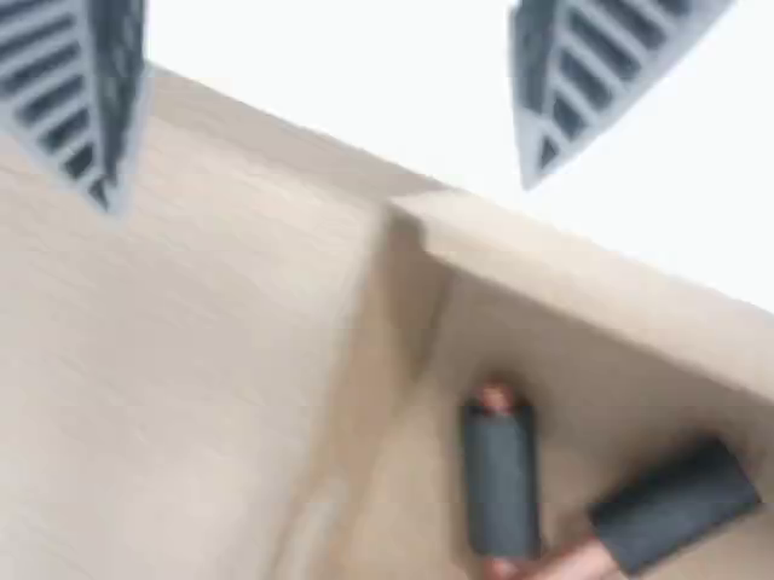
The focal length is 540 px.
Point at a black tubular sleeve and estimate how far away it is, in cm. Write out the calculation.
Pixel: (501, 465)
Endpoints: (497, 415), (504, 555)
Size in pixels = sqrt((504 - 497)^2 + (555 - 415)^2) = 140 px
Physical size: about 5.1 cm
Depth = focal length * physical size / size in pixels = 540 * 5.1 / 140 = 19.7 cm
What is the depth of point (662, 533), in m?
0.20
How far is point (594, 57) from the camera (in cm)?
8.8
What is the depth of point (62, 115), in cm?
10.0
